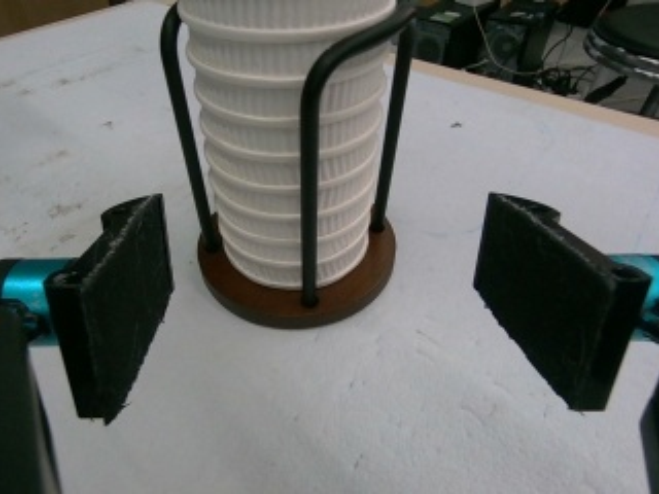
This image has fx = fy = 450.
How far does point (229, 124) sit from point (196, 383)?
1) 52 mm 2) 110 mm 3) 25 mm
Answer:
2
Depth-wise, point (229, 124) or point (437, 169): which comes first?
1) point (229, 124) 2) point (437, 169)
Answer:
1
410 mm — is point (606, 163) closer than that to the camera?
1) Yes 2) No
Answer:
1
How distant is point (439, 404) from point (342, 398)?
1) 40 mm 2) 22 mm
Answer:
1
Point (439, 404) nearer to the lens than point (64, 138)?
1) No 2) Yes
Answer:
2
